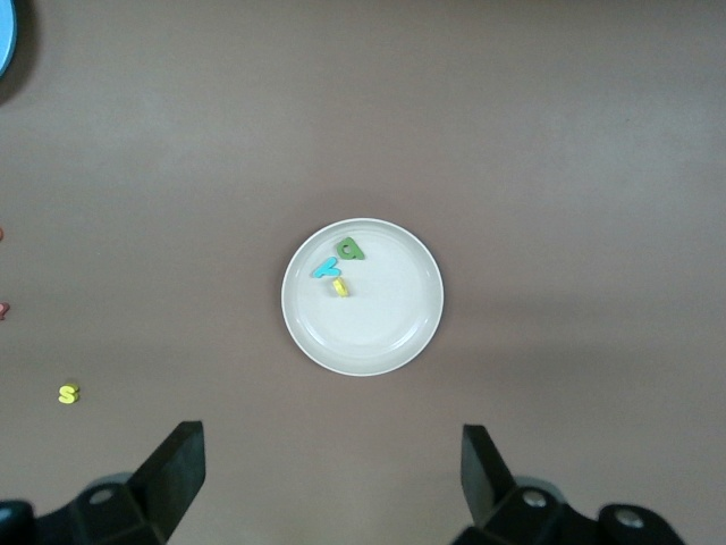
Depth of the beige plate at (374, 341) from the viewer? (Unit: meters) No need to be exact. 0.57m
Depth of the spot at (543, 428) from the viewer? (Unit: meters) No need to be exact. 0.60m
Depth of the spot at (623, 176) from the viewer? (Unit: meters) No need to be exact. 0.54m
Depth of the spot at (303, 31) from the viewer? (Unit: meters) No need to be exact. 0.51m
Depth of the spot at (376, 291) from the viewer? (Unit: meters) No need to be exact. 0.56m
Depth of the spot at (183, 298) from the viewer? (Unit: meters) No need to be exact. 0.56m
